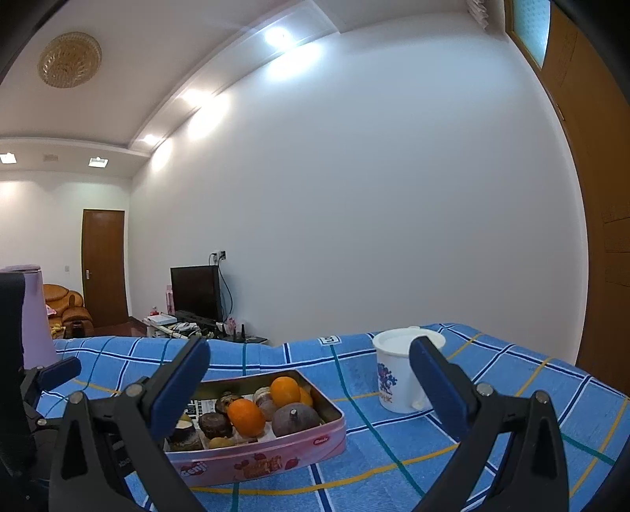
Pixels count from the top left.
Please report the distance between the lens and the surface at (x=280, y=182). ~153.9 cm
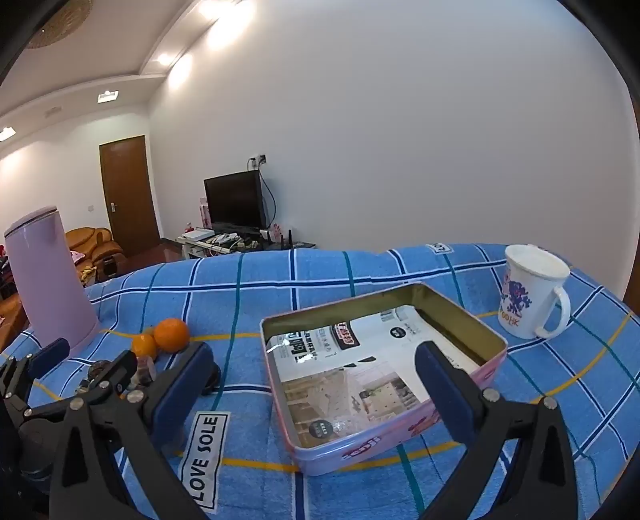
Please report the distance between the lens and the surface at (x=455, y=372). ~7.5 cm
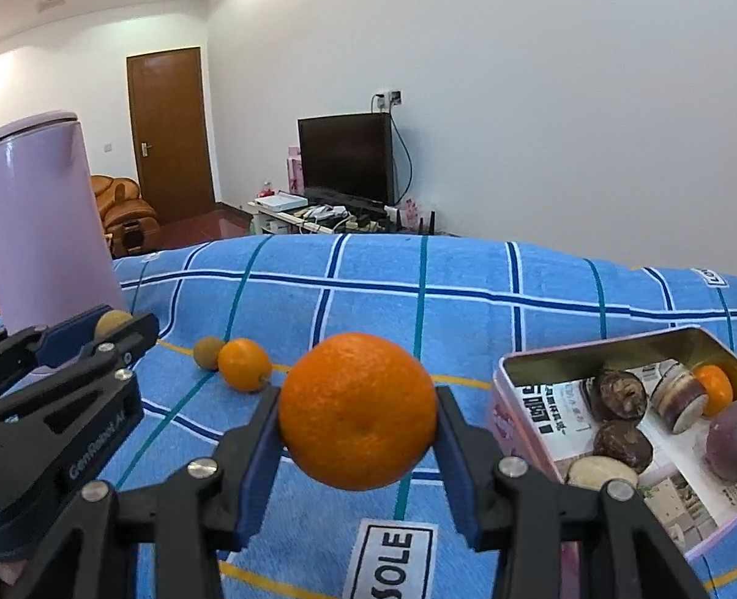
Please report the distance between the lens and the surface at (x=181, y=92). ~347.7 cm
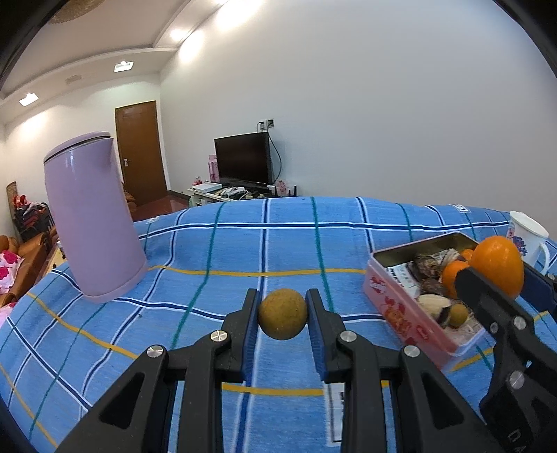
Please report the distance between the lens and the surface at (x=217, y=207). ~35.4 cm
